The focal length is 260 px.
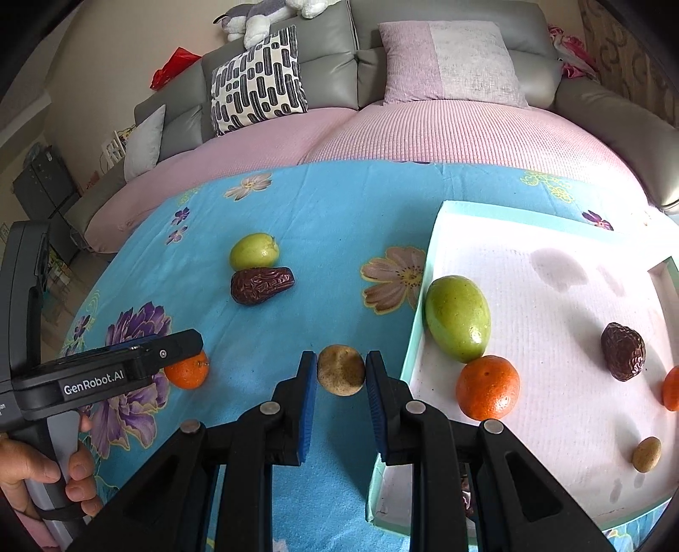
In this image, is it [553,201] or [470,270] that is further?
[553,201]

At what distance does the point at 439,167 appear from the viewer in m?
0.288

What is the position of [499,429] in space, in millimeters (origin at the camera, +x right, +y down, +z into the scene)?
(49, 42, 60)

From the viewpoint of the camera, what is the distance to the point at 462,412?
0.407 feet

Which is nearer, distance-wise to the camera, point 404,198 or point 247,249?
point 247,249

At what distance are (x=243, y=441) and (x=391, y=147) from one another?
435 millimetres

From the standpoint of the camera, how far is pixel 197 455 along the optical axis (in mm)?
53

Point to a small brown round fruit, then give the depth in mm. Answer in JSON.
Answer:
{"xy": [340, 370], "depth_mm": 114}

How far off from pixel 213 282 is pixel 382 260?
0.172 m

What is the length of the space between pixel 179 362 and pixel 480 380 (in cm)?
19.0

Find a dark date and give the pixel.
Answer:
[623, 350]

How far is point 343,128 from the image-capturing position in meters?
0.494

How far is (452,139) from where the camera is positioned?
0.344 m

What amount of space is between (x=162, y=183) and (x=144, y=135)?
2.458ft

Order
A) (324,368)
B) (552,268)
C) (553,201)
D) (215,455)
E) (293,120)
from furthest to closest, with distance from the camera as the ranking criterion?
1. (293,120)
2. (553,201)
3. (552,268)
4. (324,368)
5. (215,455)

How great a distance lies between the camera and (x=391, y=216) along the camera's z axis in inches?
9.79

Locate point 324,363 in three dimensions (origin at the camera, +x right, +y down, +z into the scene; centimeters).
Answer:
(-0.7, 3.3, 11.8)

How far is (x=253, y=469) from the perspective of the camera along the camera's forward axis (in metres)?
0.050

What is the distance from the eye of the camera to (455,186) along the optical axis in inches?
10.06

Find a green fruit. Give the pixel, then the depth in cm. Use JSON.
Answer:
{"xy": [457, 316], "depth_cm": 13.0}
